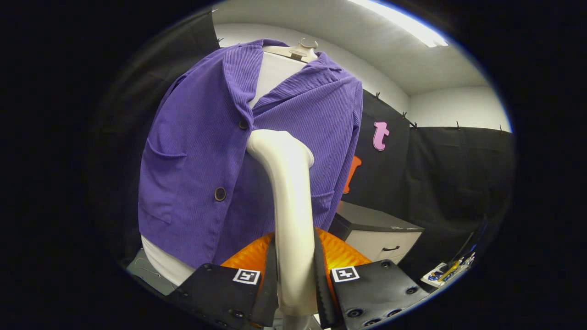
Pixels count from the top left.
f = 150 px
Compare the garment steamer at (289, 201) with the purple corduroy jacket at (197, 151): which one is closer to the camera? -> It's the garment steamer.
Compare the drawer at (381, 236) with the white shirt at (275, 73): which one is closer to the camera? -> It's the white shirt.
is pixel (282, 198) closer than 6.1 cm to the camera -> Nope
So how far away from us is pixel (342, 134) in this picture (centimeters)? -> Estimated at 27.2 cm.
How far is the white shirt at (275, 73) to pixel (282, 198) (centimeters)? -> Roughly 28.3 cm in a straight line.
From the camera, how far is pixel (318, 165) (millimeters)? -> Around 252 mm.
